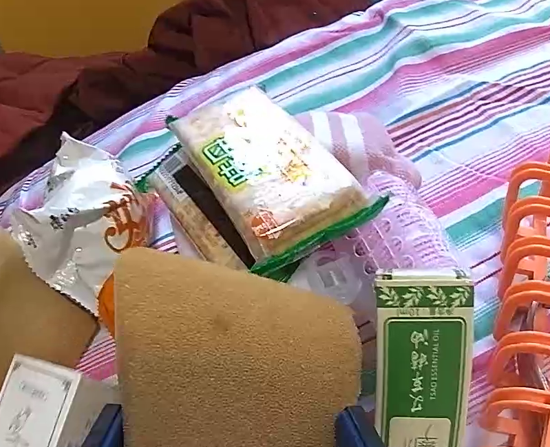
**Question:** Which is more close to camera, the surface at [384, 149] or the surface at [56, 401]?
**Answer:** the surface at [56, 401]

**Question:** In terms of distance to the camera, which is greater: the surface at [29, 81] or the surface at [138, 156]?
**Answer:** the surface at [29, 81]

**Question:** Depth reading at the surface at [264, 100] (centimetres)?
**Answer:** 20 cm

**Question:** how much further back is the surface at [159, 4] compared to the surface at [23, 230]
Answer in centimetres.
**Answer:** 54 cm

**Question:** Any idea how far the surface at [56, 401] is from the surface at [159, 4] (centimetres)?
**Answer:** 76 cm

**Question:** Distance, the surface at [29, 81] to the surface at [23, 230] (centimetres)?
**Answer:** 34 cm

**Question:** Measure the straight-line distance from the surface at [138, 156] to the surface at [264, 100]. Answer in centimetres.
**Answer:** 14 cm

